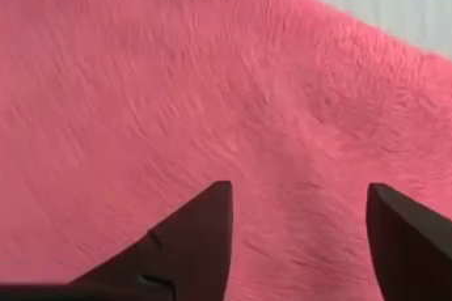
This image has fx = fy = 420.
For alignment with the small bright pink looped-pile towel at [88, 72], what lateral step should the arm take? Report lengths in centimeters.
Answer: 7.6cm to the left.
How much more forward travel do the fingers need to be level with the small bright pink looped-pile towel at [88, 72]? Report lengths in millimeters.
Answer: About 56mm.
